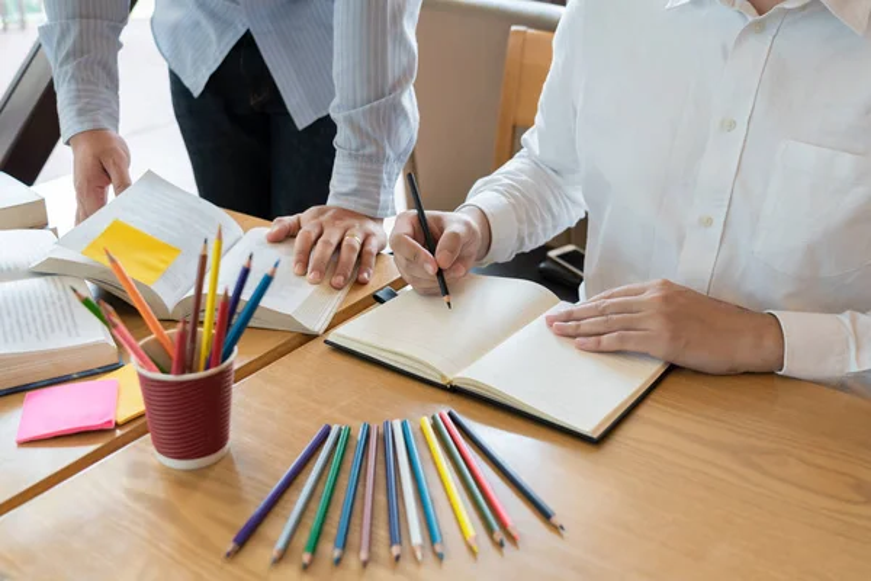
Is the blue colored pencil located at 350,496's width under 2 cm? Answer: yes
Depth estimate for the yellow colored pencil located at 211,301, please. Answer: Close to 99.8 cm.
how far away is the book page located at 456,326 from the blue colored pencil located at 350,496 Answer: Approximately 28.3 cm.
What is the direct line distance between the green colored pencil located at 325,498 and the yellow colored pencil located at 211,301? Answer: About 17.8 cm apart.
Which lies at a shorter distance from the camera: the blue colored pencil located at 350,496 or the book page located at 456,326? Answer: The blue colored pencil is the nearer one.
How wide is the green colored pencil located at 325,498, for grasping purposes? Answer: Close to 0.8 cm.
